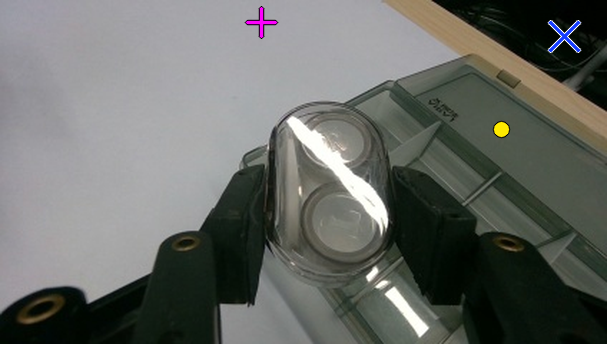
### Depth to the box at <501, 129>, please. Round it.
26 centimeters.

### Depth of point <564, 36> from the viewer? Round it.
144 centimeters.

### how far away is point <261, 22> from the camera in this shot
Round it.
32 centimeters.

